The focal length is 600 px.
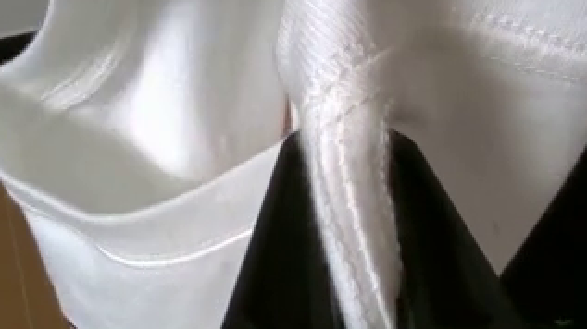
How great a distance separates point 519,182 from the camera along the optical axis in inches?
6.32

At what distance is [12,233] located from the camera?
4.449 feet

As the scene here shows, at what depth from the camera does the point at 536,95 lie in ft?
0.48

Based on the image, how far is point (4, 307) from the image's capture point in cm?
124.4

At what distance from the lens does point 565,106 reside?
0.15 m

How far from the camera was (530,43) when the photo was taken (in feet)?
0.45

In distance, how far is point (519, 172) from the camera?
159 millimetres

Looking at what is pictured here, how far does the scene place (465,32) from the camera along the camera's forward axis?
0.13 meters
